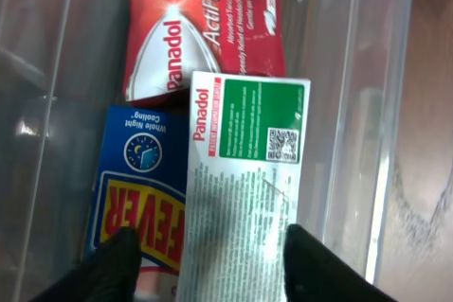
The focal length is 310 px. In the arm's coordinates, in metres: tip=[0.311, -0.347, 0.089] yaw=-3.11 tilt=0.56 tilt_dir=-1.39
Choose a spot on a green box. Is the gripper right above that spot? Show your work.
Green box: pixel (244, 179)
Where the gripper would land: (208, 222)
Offset right in the image: about 0.015 m
Offset up in the image: about 0.018 m
Image right, in the arm's axes = (cos(yaw), sin(yaw)) = (cos(-3.11), sin(-3.11)) = (-1.000, -0.032)
Image up, in the arm's axes = (-sin(yaw), cos(yaw)) = (0.032, -1.000)
Move = offset right * image right + offset up * image up = 0.015 * (-1.000, -0.032) + 0.018 * (0.032, -1.000) = (-0.014, -0.018) m
Target = tip + move = (0.311, -0.347) + (-0.014, -0.018) = (0.297, -0.365) m
Length of the move = sqrt((-0.014)^2 + (-0.018)^2) = 0.023 m
Lined up (within 0.02 m)? 0.023 >= 0.02, so no
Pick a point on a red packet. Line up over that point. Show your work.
Red packet: pixel (193, 38)
Where the gripper would land: (208, 222)
Offset right in the image: about -0.009 m
Offset up in the image: about 0.085 m
Image right, in the arm's axes = (cos(yaw), sin(yaw)) = (cos(-3.11), sin(-3.11)) = (-1.000, -0.032)
Image up, in the arm's axes = (-sin(yaw), cos(yaw)) = (0.032, -1.000)
Move = offset right * image right + offset up * image up = -0.009 * (-1.000, -0.032) + 0.085 * (0.032, -1.000) = (0.012, -0.085) m
Target = tip + move = (0.311, -0.347) + (0.012, -0.085) = (0.323, -0.432) m
Length of the move = sqrt(0.012^2 + (-0.085)^2) = 0.086 m
Lined up before moving (within 0.02 m)? 0.086 >= 0.02, so no
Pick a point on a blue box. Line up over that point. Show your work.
Blue box: pixel (131, 197)
Where the gripper would land: (208, 222)
Offset right in the image: about -0.043 m
Offset up in the image: about 0.005 m
Image right, in the arm's axes = (cos(yaw), sin(yaw)) = (cos(-3.11), sin(-3.11)) = (-1.000, -0.032)
Image up, in the arm's axes = (-sin(yaw), cos(yaw)) = (0.032, -1.000)
Move = offset right * image right + offset up * image up = -0.043 * (-1.000, -0.032) + 0.005 * (0.032, -1.000) = (0.043, -0.004) m
Target = tip + move = (0.311, -0.347) + (0.043, -0.004) = (0.354, -0.351) m
Length of the move = sqrt(0.043^2 + (-0.004)^2) = 0.043 m
Lined up before moving (within 0.02 m)? 0.043 >= 0.02, so no
